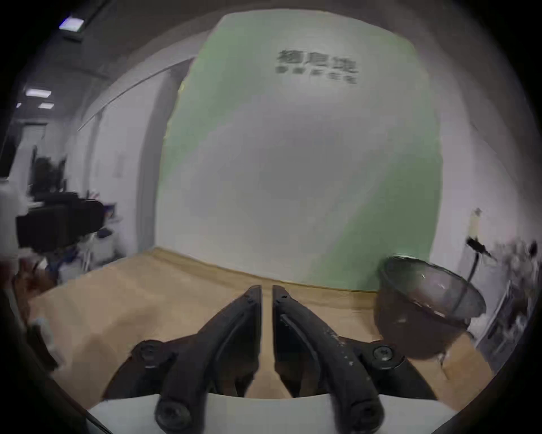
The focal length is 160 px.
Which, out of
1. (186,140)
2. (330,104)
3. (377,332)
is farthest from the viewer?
(186,140)

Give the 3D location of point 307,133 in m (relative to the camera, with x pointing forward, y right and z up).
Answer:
(0.458, 0.116, 0.265)

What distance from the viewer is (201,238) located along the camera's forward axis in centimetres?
53.3

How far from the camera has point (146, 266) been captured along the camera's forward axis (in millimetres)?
415

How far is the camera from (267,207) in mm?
496

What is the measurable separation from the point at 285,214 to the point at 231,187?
195 millimetres

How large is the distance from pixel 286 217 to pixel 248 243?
0.151 meters

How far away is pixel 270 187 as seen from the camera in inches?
19.24

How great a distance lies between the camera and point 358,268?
0.482m

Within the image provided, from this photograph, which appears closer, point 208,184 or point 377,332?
point 377,332

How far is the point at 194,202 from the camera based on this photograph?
0.521 m

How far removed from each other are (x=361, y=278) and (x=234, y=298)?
42.8cm

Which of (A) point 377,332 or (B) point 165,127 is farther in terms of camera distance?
(B) point 165,127

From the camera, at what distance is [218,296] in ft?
1.271

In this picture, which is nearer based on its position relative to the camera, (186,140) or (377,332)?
(377,332)

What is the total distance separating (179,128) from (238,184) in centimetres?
34.8

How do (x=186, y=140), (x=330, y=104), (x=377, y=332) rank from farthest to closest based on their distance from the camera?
(x=186, y=140) → (x=330, y=104) → (x=377, y=332)

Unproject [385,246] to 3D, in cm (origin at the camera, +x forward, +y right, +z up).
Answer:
(46.3, 39.9, -10.3)

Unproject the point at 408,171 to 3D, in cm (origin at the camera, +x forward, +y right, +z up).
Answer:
(42.5, 49.5, 16.5)

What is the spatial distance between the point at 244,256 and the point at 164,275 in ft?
0.895

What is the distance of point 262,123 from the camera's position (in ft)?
1.536

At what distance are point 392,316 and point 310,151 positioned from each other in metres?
0.495

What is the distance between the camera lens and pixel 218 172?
500 mm
